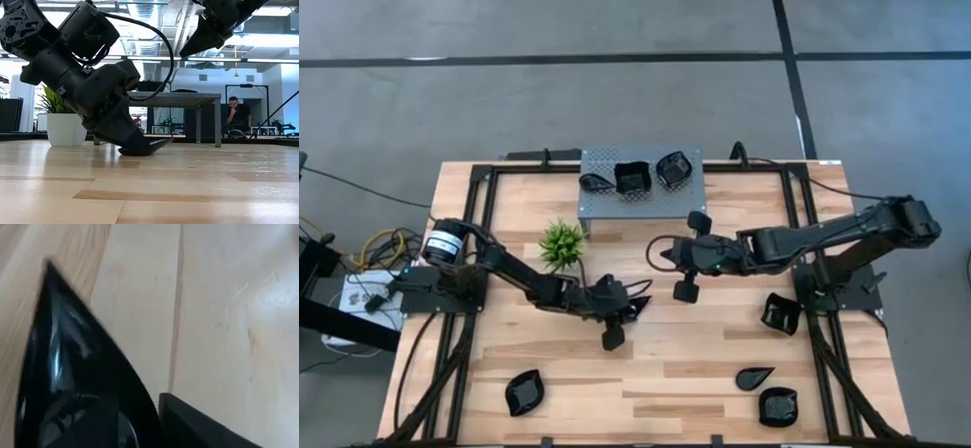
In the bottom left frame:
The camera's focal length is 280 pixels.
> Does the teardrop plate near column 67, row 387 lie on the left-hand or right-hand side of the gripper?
Left.
